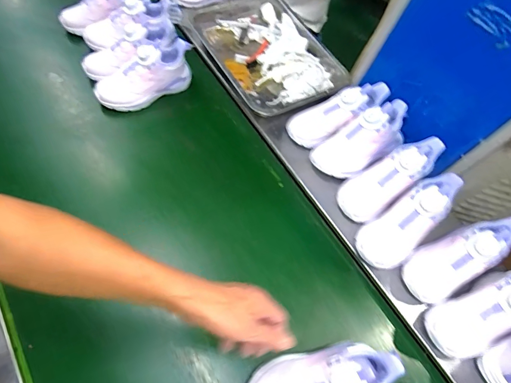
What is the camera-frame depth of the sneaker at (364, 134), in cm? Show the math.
Edge pixels: (319, 170), (407, 105)
Actual size parallel to the image plane ≈ 21.4 cm
Size in the image = √((407 - 319)² + (170 - 105)²) = 109 px
Focal length ≈ 340 px
Distance = focal length × actual size / size in the image = 340 × 21.4 / 109 = 66.8 cm
